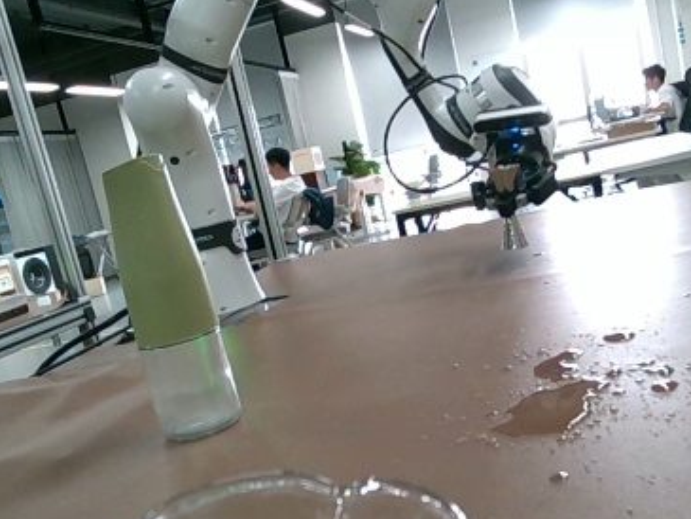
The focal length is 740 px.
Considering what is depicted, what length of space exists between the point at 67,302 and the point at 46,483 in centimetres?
162.3

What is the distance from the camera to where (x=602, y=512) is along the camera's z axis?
1.148 ft

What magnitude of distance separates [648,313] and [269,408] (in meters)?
0.362

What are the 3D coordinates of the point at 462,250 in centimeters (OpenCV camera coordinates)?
(21.3, -1.4, 132.6)

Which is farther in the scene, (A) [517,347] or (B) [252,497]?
(A) [517,347]

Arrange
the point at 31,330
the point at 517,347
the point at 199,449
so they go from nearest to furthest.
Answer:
the point at 199,449, the point at 517,347, the point at 31,330

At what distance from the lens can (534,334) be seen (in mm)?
688

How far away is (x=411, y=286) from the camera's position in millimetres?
1090

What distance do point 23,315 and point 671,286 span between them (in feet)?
5.815

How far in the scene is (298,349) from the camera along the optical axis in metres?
0.859

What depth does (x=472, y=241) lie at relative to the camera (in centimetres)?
144.7

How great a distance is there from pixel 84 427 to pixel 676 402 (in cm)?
54.2

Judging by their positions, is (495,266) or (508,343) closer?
(508,343)

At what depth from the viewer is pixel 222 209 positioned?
3.825 feet

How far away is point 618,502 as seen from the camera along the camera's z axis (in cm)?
35.6

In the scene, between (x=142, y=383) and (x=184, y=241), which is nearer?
(x=184, y=241)

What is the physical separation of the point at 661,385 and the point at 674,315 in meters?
0.178

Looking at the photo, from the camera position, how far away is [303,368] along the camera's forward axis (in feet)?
2.502

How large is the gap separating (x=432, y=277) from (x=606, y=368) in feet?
1.902

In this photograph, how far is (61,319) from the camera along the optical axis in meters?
1.997

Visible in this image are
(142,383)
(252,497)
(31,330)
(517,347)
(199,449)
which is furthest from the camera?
(31,330)

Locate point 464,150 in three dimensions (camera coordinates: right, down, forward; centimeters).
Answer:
(18.0, -16.3, 110.8)

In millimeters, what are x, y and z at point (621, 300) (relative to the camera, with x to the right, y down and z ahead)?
(285, 42, 742)
